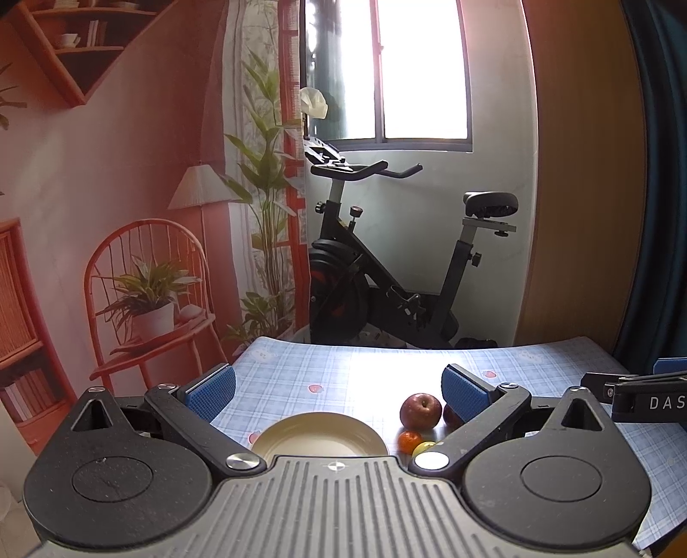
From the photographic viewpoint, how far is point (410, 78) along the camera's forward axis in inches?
55.16

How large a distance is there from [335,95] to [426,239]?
101.1 centimetres

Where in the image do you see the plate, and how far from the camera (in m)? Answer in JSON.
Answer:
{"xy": [319, 440], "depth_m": 0.454}

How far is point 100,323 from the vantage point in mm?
661

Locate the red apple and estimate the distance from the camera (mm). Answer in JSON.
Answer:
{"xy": [421, 411], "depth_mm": 446}

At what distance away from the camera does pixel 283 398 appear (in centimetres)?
56.0

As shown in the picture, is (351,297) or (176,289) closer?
(176,289)

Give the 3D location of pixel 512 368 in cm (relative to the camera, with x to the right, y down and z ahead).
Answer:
(37.6, 17.2, 60.3)

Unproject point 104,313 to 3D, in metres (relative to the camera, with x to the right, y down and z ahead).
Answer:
(-0.607, 0.064, 0.669)

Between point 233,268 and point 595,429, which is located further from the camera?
point 233,268

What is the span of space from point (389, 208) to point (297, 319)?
27.45 inches

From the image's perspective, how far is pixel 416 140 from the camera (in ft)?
4.903

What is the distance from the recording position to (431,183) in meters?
1.382

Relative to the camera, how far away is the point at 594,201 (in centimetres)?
58.7

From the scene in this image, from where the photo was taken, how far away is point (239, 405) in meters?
0.538

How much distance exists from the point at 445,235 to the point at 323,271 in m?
0.600

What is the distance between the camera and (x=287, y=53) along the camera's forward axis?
3.339 ft

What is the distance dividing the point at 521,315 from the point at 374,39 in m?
1.624

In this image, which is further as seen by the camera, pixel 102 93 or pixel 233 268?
pixel 233 268
